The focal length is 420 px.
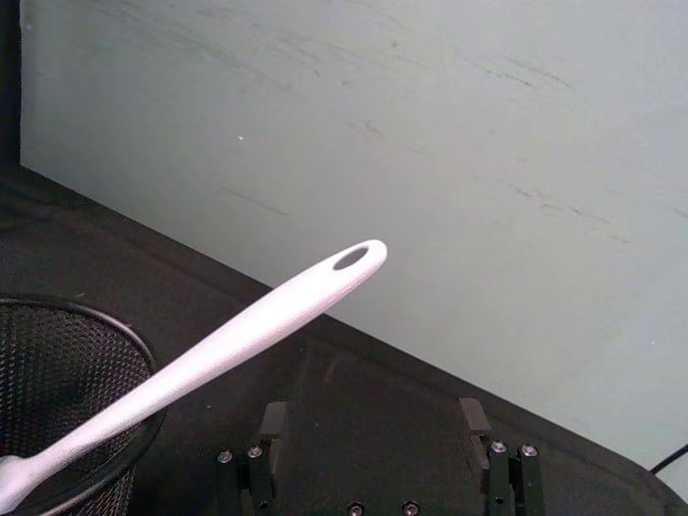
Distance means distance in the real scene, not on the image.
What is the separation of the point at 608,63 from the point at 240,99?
51.5cm

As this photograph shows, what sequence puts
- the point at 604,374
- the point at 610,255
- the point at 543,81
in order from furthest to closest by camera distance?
the point at 604,374 > the point at 610,255 > the point at 543,81

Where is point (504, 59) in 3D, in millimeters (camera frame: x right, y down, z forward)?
(214, -264, 558)

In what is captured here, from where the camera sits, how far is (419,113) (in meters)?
0.605

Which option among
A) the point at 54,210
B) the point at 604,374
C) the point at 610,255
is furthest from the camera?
the point at 604,374

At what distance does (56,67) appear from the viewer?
0.718 m

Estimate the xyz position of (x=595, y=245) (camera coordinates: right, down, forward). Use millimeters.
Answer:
(368, -19, 614)

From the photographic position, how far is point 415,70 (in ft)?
1.926

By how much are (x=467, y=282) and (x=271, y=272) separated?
0.336 meters

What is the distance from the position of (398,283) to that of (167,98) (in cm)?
48.6

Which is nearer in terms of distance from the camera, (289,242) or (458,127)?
(458,127)

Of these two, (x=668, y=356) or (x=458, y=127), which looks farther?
(x=668, y=356)

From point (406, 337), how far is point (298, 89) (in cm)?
44.1

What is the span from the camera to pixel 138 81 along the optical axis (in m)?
0.690

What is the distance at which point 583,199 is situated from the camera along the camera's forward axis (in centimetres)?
59.7

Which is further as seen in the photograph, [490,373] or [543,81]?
[490,373]

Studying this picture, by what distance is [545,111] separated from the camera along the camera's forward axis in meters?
0.568

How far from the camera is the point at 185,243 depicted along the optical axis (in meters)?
0.777

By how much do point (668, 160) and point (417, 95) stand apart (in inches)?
13.58

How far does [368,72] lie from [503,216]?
289mm

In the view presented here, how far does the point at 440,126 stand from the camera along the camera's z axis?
605 mm

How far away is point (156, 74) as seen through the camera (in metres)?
0.679

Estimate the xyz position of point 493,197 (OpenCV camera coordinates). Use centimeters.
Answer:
(22.2, -9.0, 62.2)
